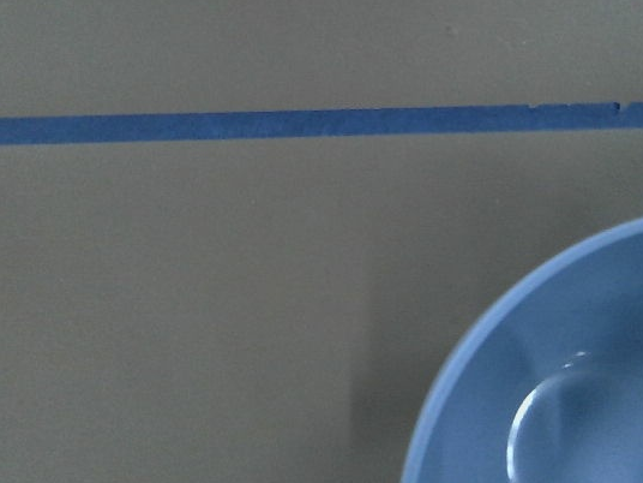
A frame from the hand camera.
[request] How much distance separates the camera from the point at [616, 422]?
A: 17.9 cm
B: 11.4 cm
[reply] A
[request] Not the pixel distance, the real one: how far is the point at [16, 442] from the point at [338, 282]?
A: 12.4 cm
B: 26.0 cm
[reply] A
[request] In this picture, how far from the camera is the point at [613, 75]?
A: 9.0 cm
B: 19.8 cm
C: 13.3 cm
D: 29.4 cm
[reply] B
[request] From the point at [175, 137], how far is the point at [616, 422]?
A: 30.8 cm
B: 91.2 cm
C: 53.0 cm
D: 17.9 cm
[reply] D
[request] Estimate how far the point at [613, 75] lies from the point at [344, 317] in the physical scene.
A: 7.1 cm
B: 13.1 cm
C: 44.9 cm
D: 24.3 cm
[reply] B
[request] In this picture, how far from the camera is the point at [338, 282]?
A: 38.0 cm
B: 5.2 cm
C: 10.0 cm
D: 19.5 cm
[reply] D
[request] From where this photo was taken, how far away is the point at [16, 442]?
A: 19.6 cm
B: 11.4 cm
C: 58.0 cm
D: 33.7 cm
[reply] A
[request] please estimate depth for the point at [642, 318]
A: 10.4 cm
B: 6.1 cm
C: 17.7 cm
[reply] C
